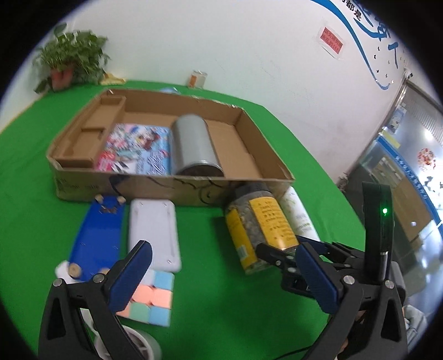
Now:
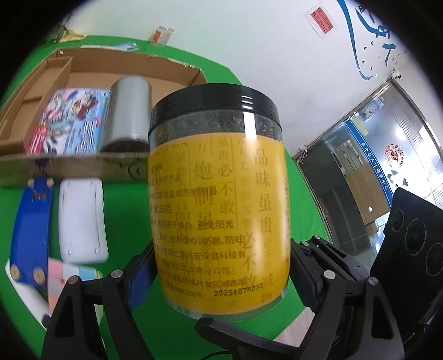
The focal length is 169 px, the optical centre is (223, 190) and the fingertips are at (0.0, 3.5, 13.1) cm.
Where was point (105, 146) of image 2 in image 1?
[180, 170]
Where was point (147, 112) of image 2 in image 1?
[210, 144]
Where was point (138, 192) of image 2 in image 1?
[207, 216]
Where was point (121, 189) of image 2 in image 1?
[191, 212]
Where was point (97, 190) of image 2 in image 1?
[170, 210]
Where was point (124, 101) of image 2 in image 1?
[190, 135]
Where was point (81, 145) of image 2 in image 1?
[152, 171]
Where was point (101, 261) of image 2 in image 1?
[175, 270]
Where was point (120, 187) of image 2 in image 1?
[190, 210]
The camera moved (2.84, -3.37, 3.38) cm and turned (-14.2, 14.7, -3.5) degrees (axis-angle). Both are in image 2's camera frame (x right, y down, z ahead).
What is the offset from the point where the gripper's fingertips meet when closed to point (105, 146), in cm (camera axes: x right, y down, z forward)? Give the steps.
Same point in image 1: (180, 170)
Lens distortion: too large to triangulate
Depth ≈ 15.6 cm
Right of the camera ≈ -13.6 cm
Down from the camera ≈ -5.1 cm
From the fingertips = (right, down, depth) - fingertips = (-13.6, -5.1, 15.6) - (0.0, 3.5, 13.1) = (-13.6, -8.6, 2.5) cm
If I closed now, would that point be between the fingertips? no
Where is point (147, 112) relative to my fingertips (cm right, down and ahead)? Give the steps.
Same point in image 1: (210, 144)
Lens distortion: too large to triangulate
Depth ≈ 20.8 cm
Right of the camera ≈ -11.0 cm
Down from the camera ≈ -11.2 cm
From the fingertips = (right, down, depth) - fingertips = (-11.0, -11.2, 20.8) - (0.0, 3.5, 13.1) = (-11.0, -14.7, 7.7) cm
If I closed now, would that point be between the fingertips? no
